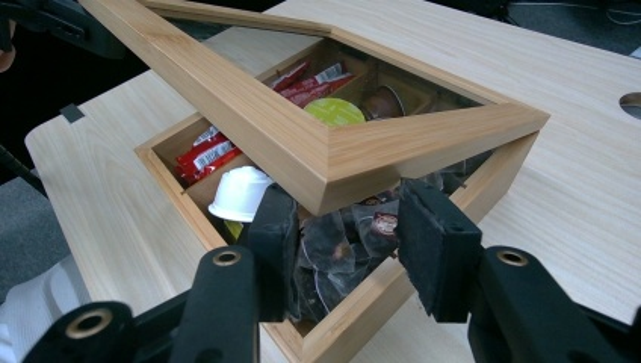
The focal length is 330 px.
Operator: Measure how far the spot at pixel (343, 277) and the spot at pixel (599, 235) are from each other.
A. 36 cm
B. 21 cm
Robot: B. 21 cm
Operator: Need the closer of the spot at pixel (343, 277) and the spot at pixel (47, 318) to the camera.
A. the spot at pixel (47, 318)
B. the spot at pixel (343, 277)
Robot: B. the spot at pixel (343, 277)
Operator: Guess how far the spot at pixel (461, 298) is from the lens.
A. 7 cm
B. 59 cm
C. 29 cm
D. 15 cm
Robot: A. 7 cm
